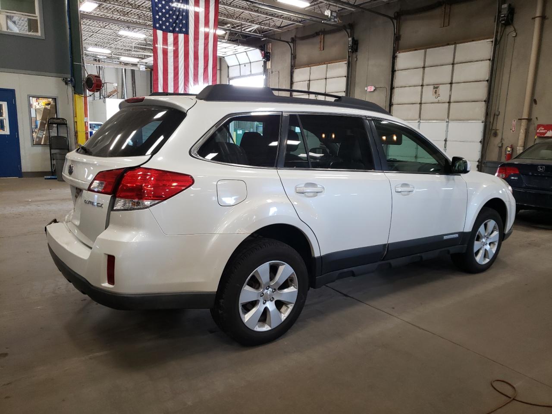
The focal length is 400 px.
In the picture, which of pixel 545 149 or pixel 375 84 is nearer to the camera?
pixel 545 149

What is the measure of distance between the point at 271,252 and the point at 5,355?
1810 millimetres

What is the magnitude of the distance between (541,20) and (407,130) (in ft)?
33.3

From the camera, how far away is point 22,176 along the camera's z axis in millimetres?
12172

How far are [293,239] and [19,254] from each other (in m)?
3.50

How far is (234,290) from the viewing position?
2.51 metres

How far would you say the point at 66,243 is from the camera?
267cm

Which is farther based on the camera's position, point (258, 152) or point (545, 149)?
point (545, 149)

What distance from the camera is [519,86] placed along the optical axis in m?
11.5

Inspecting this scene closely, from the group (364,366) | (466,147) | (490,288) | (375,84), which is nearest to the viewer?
(364,366)

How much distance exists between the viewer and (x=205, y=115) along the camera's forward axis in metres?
2.51

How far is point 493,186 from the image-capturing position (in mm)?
4305

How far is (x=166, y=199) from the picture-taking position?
2250 millimetres

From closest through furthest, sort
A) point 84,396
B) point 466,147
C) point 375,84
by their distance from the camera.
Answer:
1. point 84,396
2. point 466,147
3. point 375,84

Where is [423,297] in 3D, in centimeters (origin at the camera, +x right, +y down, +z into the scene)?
(137, 85, 371)

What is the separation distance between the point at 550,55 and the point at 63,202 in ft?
41.4

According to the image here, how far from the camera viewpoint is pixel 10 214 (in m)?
6.75

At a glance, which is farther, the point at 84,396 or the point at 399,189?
the point at 399,189

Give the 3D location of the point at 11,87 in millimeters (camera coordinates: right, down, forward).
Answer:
(-7652, -3449, 11531)

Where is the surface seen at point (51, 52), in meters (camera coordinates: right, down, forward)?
(-6.67, -4.58, 11.85)

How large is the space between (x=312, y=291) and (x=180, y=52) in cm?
698

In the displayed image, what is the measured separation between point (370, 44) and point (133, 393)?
51.4ft

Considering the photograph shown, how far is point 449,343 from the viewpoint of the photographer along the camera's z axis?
286 cm
